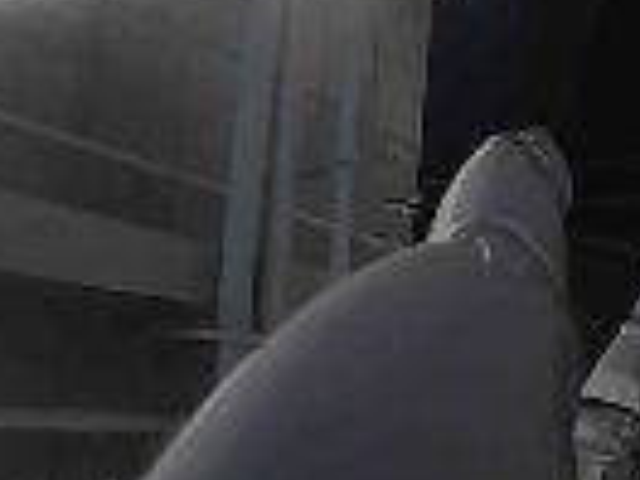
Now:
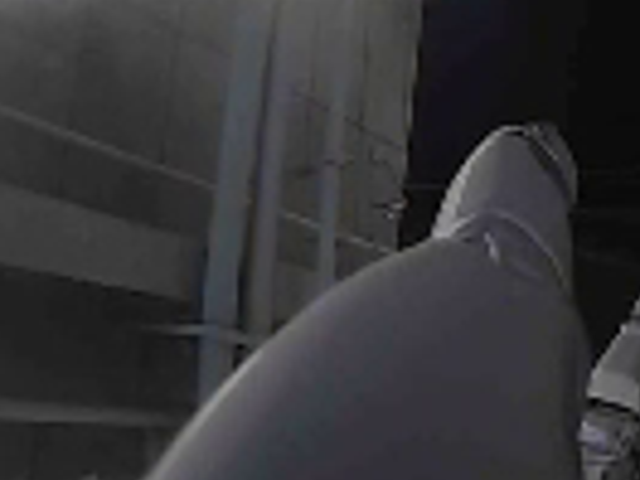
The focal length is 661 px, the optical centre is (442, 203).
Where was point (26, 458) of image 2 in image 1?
[44, 466]
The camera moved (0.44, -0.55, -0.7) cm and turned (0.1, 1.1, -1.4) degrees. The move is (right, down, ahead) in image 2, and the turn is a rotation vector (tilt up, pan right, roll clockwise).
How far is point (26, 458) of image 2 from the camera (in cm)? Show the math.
In image 1: (44, 466)
Lens distortion: too large to triangulate
Depth ~ 225.2 cm
